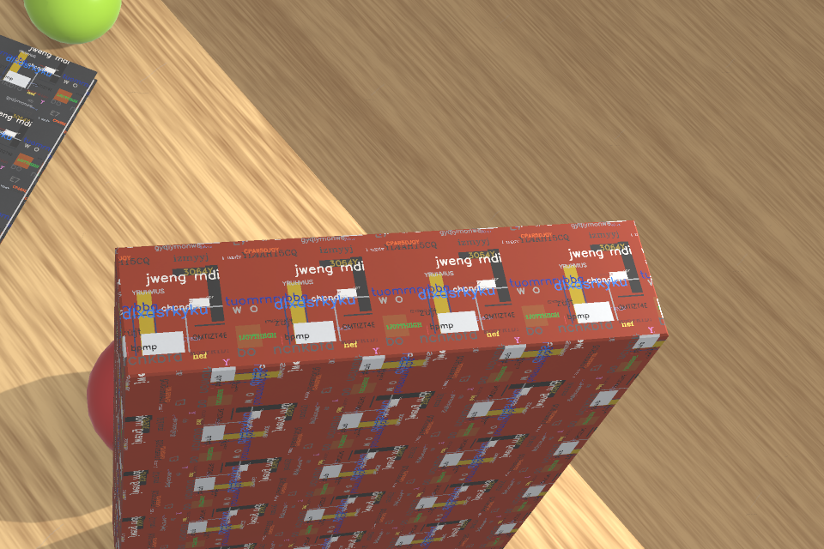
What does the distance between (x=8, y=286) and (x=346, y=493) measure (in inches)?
11.22

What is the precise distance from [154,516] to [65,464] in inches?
6.72

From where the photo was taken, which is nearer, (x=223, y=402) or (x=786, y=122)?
(x=223, y=402)

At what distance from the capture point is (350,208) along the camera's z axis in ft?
6.440

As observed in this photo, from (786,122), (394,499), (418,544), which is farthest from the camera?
(786,122)

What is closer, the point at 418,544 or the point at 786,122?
the point at 418,544

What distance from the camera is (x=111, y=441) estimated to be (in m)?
0.689

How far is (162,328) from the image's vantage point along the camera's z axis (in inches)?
17.98

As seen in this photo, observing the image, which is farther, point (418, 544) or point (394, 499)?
point (418, 544)

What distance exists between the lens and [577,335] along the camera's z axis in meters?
0.487

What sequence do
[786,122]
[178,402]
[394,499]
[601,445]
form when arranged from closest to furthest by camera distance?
1. [178,402]
2. [394,499]
3. [601,445]
4. [786,122]

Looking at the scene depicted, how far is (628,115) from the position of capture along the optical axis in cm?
215.7

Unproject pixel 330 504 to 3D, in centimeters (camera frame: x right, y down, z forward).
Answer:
(-3.6, 10.2, 59.4)

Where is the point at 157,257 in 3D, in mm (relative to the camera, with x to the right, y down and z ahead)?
(-89, -6, 470)

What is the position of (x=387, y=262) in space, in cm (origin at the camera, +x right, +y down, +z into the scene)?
(-0.9, -0.5, 48.7)

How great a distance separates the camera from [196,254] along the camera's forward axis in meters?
0.474

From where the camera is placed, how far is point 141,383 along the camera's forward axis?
1.480ft

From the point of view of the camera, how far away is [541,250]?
0.503m

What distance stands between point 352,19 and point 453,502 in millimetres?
1613

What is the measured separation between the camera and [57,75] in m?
0.833

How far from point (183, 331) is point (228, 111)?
1.374ft

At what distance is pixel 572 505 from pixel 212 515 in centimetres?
26.0

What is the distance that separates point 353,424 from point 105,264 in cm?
31.7
